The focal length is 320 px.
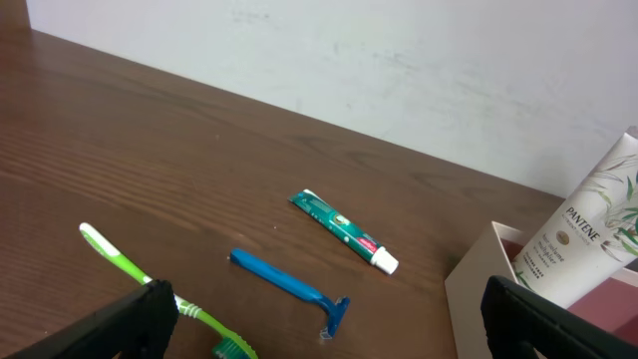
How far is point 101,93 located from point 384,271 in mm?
468

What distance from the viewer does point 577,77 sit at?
53.1cm

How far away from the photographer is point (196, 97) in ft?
1.80

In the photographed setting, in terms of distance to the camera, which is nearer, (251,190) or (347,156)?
(251,190)

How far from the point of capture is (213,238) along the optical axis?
314mm

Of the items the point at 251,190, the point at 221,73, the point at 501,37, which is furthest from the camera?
the point at 221,73

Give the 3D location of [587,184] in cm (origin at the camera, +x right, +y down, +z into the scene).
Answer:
(20.4, 0.3, 24.6)

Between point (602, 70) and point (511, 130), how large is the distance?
0.15 metres

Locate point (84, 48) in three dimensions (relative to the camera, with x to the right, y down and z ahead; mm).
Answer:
(-426, -237, 574)

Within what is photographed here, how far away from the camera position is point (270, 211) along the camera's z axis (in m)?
0.37

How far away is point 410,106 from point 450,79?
0.08 meters

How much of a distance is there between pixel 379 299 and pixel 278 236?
11.9 cm

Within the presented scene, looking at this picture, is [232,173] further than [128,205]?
Yes

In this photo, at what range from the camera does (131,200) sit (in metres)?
0.32

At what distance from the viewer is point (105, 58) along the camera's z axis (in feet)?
1.85

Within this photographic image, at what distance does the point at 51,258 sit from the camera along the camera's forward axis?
9.85 inches

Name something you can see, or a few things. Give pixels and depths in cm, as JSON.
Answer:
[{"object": "tube", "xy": [590, 231], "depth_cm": 23.3}, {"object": "toothbrush", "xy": [131, 268], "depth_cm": 26.0}, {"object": "blue razor", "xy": [290, 287], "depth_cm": 28.1}]

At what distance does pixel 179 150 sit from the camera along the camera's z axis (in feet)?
1.36
